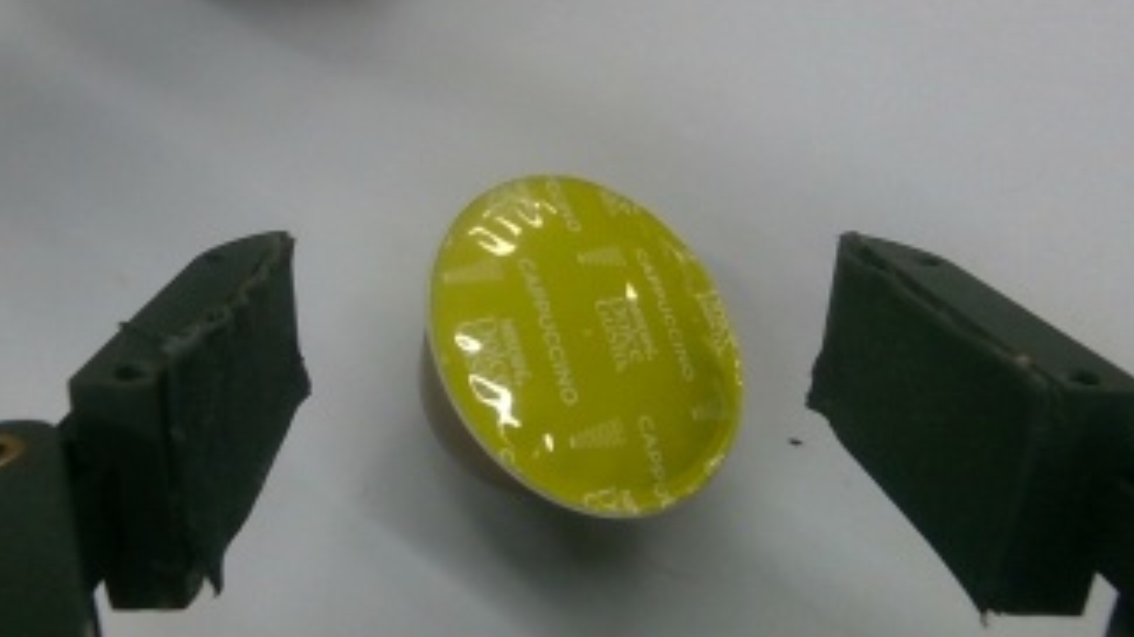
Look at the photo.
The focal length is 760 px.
Query: Let's figure out how wide the yellow-lidded capsule is.
Result: 5.5 centimetres
Query: Estimate how far from the lens the yellow-lidded capsule is.
Result: 11.5 centimetres
